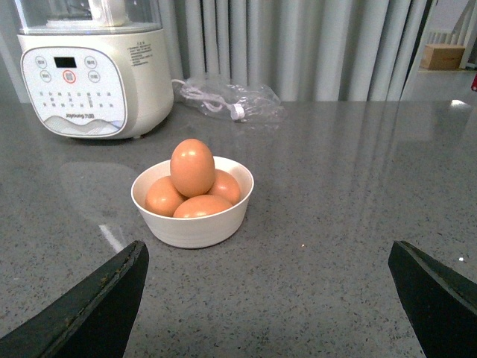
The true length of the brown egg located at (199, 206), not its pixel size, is 48mm.
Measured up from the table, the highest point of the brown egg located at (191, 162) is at 84mm.
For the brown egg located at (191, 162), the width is 41mm.
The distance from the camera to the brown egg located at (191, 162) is 268mm.
